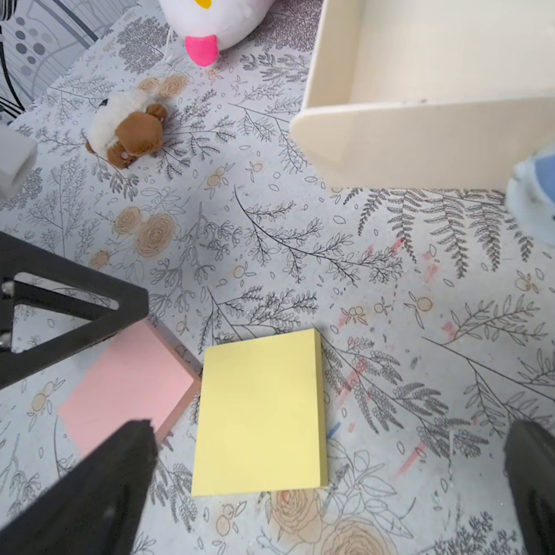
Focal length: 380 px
If a banner gradually covered the image from the bottom up, which of the plush toy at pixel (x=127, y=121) or the pink sticky note would be hidden first?
Answer:
The pink sticky note
Which vertical edge of the picture, left or right, is nearest to the pink sticky note?
Answer:
Left
Which of the gripper's sides, left or right, faces away from the plush toy from the wrist camera's view?
Answer:
Right
